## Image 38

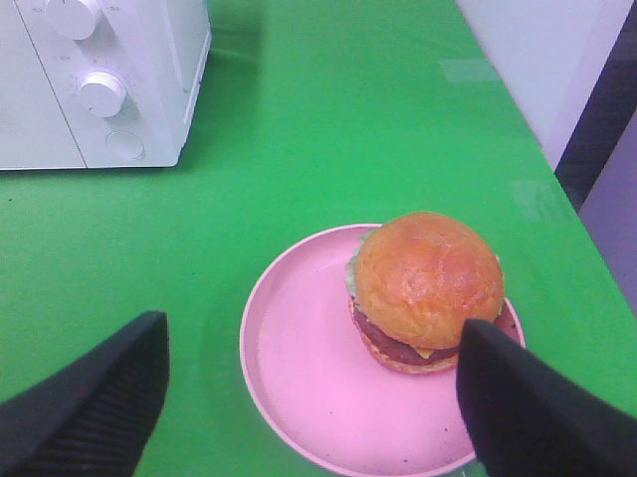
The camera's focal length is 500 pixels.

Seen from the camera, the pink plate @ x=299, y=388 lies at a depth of 36.1 cm.
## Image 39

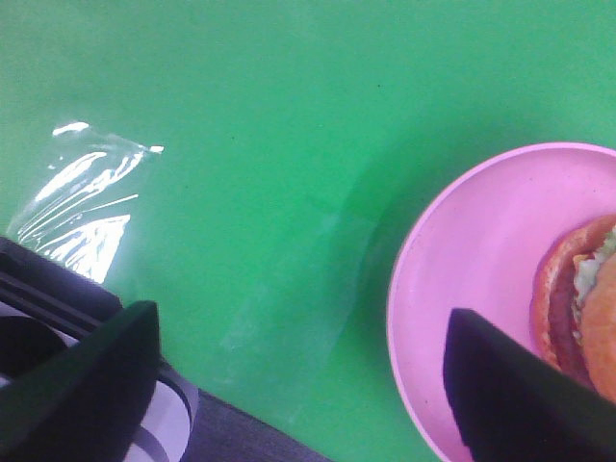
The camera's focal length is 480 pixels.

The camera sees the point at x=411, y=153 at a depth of 28.6 cm.
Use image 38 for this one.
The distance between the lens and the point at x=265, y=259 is 44.4 cm.
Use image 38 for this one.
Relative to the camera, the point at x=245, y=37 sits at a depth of 72.5 cm.
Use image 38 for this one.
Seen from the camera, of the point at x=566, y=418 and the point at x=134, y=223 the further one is the point at x=134, y=223.
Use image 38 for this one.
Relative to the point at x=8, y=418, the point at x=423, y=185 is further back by 43.8 cm.
